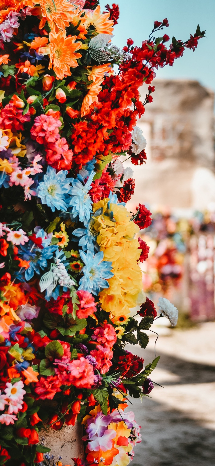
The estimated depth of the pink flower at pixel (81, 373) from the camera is 1.15 meters.
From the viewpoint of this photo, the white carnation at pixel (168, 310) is 1.33 meters away.
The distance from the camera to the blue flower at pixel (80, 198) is 1.20 meters.
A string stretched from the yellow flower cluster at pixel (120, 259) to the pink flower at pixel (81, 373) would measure 0.25 meters.
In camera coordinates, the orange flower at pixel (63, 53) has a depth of 1.19 meters.
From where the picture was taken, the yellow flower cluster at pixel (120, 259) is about 1.27 meters away.
